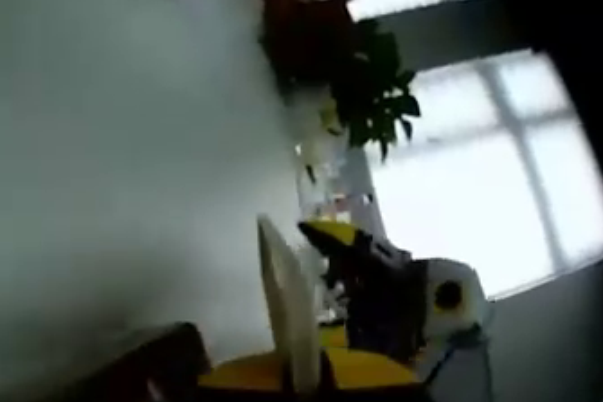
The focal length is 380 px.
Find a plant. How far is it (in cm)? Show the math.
Pixel: (375, 101)
Opposite edges: (356, 29), (390, 146)
Apparent size = √((390 − 356)² + (146 − 29)²) = 122 px
Real size ≈ 32.7 cm
Distance from the camera = focal length × real size ÷ apparent size = 380 × 32.7 ÷ 122 = 101.9 cm
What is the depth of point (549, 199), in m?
2.275
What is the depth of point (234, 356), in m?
0.334
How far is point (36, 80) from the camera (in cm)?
17.3
